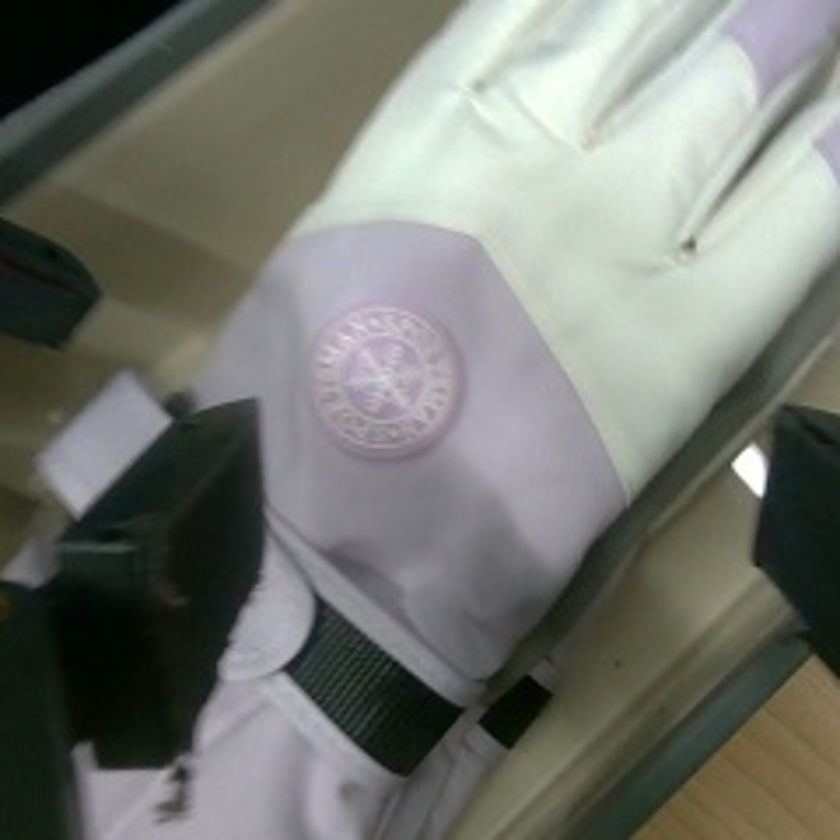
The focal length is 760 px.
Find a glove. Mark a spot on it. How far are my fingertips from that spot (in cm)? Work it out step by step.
Where the fingertips would meet: pixel (496, 463), depth ≈ 11.2 cm
Glove: pixel (568, 236), depth ≈ 14.8 cm
Ahead = object depth − fingertip depth = 14.8 − 11.2 = 3.6 cm
Right of the fingertips ≈ 1.7 cm
Down from the fingertips ≈ -4.2 cm
Distance = √(ahead² + right² + down²) = √(3.6² + 1.7² + (-4.2)²) = 5.8 cm
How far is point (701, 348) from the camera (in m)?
0.141
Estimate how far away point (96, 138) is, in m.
0.190
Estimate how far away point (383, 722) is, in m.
0.134
